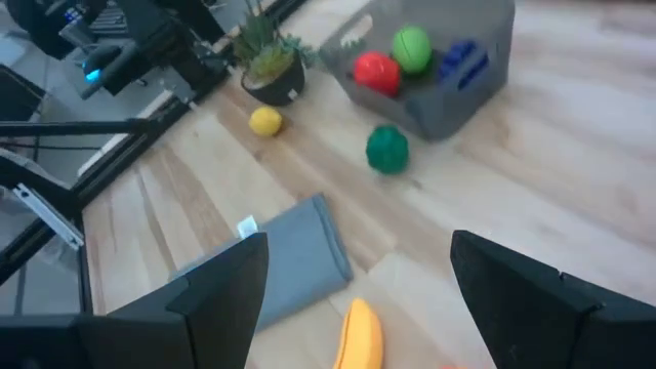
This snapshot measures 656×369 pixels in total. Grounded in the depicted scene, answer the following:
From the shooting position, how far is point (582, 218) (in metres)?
0.263

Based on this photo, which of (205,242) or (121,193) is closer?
(205,242)

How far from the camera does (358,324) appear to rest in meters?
0.267

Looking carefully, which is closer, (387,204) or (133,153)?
(387,204)

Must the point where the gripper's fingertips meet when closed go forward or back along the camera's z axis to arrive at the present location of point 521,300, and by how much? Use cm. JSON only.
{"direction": "back", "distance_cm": 3.6}

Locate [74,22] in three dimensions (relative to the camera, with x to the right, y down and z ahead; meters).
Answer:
(-0.867, -0.559, 1.123)

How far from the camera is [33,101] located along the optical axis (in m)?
4.008

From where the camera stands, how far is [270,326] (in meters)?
0.335

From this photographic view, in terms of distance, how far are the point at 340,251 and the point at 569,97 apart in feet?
0.886

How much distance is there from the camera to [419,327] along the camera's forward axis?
274 millimetres

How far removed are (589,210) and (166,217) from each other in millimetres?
528

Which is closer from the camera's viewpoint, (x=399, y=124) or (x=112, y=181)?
(x=399, y=124)

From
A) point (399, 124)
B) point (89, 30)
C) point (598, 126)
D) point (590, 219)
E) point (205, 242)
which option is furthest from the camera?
point (89, 30)

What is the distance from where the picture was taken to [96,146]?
2.398 ft

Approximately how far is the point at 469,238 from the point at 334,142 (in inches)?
13.76

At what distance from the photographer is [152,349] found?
49 millimetres

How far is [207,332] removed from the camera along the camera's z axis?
2.56 inches

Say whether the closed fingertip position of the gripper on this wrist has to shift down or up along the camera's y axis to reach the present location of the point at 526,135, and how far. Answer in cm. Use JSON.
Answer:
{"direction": "up", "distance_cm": 6.8}

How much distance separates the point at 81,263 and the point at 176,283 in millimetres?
629

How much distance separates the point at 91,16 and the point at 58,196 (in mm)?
875

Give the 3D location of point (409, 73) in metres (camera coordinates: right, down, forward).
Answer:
(0.102, -0.144, 0.423)

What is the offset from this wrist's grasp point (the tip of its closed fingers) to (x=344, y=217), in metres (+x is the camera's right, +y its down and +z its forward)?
(0.007, 0.016, 0.257)

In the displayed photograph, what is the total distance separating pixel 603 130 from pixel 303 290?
308mm

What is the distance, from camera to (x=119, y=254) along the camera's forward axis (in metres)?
0.521

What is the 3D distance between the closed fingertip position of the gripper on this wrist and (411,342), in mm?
203

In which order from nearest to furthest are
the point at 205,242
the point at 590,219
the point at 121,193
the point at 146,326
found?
the point at 146,326 → the point at 590,219 → the point at 205,242 → the point at 121,193

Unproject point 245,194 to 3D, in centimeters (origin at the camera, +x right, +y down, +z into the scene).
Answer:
(-11.6, 1.1, 46.3)
